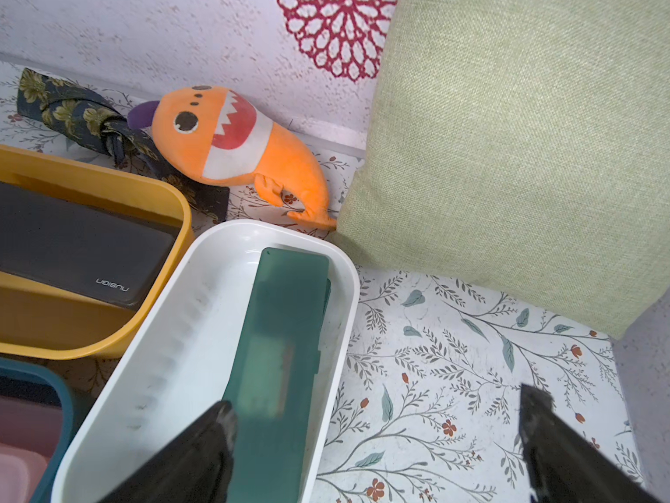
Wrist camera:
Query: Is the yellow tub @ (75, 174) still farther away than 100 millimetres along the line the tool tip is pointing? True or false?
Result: True
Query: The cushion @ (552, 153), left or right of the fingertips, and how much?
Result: 0.146 metres right
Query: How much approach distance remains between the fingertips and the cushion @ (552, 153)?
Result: Approximately 0.197 metres
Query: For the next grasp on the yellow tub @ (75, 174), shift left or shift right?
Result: Left
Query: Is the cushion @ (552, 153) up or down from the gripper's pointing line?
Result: Up
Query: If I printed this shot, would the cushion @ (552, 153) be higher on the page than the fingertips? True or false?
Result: True
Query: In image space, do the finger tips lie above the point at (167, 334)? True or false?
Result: False
